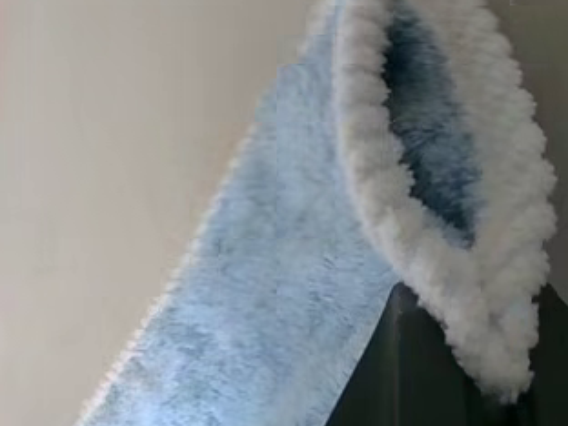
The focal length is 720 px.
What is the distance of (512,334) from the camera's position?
0.220 feet

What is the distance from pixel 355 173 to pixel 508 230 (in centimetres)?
1.8

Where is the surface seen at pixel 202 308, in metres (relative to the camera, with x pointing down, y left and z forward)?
(0.022, 0.018, 0.168)

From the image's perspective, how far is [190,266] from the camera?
17.4cm

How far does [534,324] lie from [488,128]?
1.07 inches

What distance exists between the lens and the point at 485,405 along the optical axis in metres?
0.07

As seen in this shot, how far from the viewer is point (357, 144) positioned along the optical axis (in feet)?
0.27

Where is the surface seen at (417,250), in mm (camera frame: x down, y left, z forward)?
(4, -14, 74)

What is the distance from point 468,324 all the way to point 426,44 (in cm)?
4.4

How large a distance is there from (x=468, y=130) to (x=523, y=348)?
3.1cm

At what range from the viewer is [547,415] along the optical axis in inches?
2.43

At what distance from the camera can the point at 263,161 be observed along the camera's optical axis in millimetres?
145

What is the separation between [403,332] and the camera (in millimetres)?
69

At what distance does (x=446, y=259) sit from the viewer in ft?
0.24

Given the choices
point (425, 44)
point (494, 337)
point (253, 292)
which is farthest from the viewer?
point (253, 292)

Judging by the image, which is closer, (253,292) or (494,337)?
(494,337)

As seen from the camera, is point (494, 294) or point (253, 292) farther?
point (253, 292)

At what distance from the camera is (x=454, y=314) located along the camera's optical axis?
0.225 ft

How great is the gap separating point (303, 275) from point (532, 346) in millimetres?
70

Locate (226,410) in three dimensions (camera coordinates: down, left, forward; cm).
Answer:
(4.5, 1.3, 16.6)

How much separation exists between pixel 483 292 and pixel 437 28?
0.134 ft

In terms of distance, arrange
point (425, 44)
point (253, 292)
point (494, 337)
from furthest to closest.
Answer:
point (253, 292), point (425, 44), point (494, 337)

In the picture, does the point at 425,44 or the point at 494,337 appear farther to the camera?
the point at 425,44
